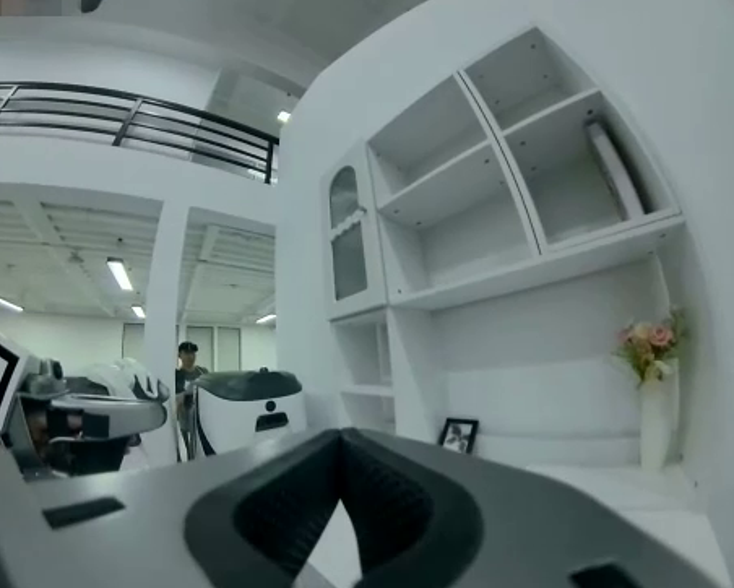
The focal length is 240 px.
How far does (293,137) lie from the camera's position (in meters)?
2.19

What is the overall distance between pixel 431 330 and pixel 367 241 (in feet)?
1.22

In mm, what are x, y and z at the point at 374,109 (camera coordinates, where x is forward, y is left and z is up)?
(1262, -66, 1074)

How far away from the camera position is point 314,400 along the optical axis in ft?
4.55

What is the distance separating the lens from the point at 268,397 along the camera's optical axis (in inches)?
40.56

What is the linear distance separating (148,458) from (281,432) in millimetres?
605

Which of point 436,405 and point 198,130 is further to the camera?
point 198,130

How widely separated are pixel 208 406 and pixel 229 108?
4.66 metres

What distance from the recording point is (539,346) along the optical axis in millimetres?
622

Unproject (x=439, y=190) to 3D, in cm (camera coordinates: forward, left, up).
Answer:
(72.3, -22.4, 31.5)

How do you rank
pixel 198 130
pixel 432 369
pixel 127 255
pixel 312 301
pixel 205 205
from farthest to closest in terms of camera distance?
1. pixel 127 255
2. pixel 198 130
3. pixel 205 205
4. pixel 312 301
5. pixel 432 369

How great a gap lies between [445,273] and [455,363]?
1.025ft

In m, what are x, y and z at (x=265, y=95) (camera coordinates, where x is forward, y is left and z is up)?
(3.338, 1.620, 3.429)

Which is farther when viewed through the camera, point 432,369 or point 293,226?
point 293,226

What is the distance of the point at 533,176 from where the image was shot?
2.069 feet

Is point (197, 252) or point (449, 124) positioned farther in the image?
point (197, 252)

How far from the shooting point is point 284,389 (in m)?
1.11

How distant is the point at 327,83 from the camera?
179.0cm

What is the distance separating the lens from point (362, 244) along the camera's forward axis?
2.639 ft

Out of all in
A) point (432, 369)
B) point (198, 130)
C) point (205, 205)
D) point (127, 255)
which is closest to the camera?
point (432, 369)

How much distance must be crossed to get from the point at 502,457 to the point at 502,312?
0.45 metres

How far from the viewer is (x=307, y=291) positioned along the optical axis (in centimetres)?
158.3

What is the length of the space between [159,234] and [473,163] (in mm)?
1998
